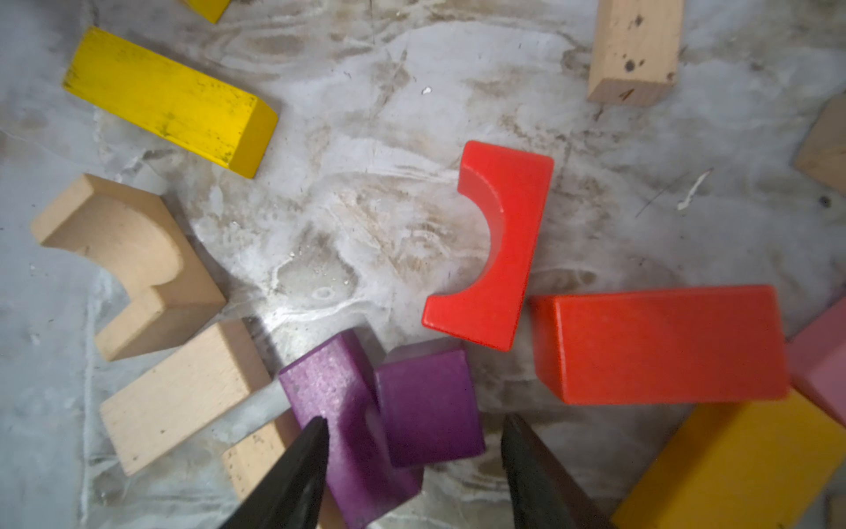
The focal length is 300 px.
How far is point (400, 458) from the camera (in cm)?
8.9
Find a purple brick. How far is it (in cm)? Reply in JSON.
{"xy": [327, 382], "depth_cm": 10.8}
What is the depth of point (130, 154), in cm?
14.1
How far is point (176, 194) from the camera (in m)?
0.136
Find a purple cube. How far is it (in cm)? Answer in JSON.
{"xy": [424, 382], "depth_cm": 9.0}
